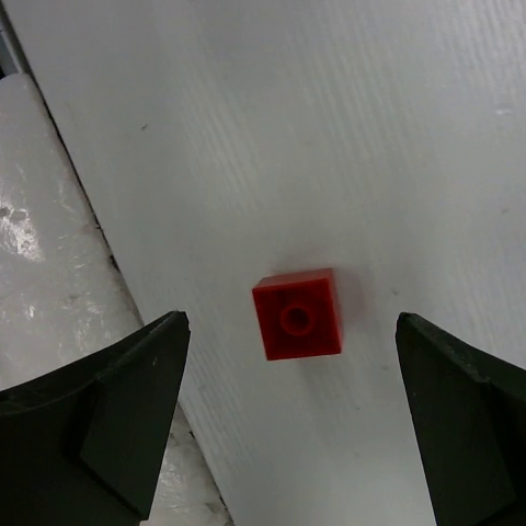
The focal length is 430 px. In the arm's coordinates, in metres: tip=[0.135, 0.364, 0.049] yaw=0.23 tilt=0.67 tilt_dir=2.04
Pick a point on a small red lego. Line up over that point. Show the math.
Small red lego: pixel (296, 316)
Going straight down, the gripper lands at: (301, 302)
Gap right in the picture ≈ -0.003 m
Gap up in the picture ≈ -0.008 m
Picture right, in the arm's axes = (cos(yaw), sin(yaw)) = (cos(0.23), sin(0.23)) = (0.974, 0.228)
Picture up, in the arm's axes = (-sin(yaw), cos(yaw)) = (-0.228, 0.974)
Move = gap right × picture right + gap up × picture up = -0.003 × (0.974, 0.228) + (-0.008) × (-0.228, 0.974) = (-0.001, -0.008) m
New position = tip + move = (0.135, 0.364) + (-0.001, -0.008) = (0.134, 0.356) m
Distance to move = √((-0.001)² + (-0.008)²) = 0.008 m
Lined up before moving (within 0.02 m)? 0.008 < 0.02, so yes
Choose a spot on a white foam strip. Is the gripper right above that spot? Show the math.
White foam strip: pixel (9, 252)
Going straight down, the gripper lands at: (301, 302)
Gap right in the picture ≈ -0.156 m
Gap up in the picture ≈ 0.012 m
Picture right, in the arm's axes = (cos(yaw), sin(yaw)) = (cos(0.23), sin(0.23)) = (0.974, 0.228)
Picture up, in the arm's axes = (-sin(yaw), cos(yaw)) = (-0.228, 0.974)
Move = gap right × picture right + gap up × picture up = -0.156 × (0.974, 0.228) + 0.012 × (-0.228, 0.974) = (-0.155, -0.024) m
New position = tip + move = (0.135, 0.364) + (-0.155, -0.024) = (-0.020, 0.340) m
Distance to move = √((-0.155)² + (-0.024)²) = 0.157 m
Lined up (within 0.02 m)? 0.157 ≥ 0.02, so no
